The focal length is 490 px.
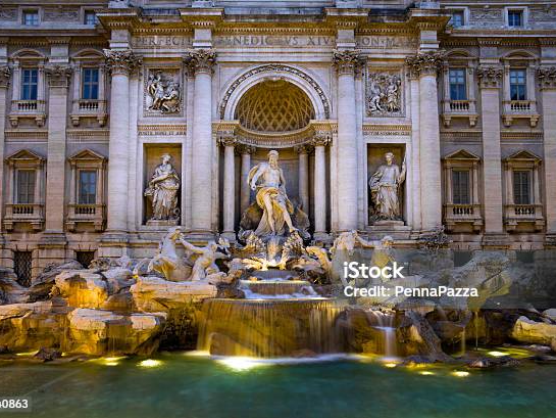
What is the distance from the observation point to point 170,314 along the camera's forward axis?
14406 mm

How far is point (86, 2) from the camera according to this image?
72.4ft

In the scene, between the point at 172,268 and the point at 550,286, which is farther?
the point at 550,286

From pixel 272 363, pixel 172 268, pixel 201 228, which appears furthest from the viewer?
pixel 201 228

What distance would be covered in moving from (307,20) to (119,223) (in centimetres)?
1145

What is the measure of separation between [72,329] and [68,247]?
8.44 metres

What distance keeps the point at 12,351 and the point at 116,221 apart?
6883 mm

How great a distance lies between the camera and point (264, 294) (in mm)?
15350

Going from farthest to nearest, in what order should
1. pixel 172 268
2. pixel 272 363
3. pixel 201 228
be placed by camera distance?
1. pixel 201 228
2. pixel 172 268
3. pixel 272 363

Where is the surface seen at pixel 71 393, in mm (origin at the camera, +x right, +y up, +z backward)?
(-4277, -3832, -10150)

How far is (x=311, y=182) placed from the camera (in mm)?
22118

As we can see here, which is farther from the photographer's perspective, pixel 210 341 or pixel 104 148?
pixel 104 148

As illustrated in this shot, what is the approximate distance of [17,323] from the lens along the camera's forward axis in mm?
14514

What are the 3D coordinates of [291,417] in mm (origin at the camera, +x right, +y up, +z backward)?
(243, -3811, -8978)

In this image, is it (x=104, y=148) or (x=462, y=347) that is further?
(x=104, y=148)

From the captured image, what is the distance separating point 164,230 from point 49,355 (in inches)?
317

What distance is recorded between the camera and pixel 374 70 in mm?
21225

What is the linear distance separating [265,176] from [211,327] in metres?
7.73

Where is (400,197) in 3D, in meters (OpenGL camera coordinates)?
(5.29, 0.48, -21.20)

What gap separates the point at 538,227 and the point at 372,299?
1037 centimetres

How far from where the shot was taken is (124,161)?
20233mm

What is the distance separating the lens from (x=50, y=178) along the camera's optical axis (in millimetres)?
21308

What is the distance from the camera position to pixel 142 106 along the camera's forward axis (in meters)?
20.9
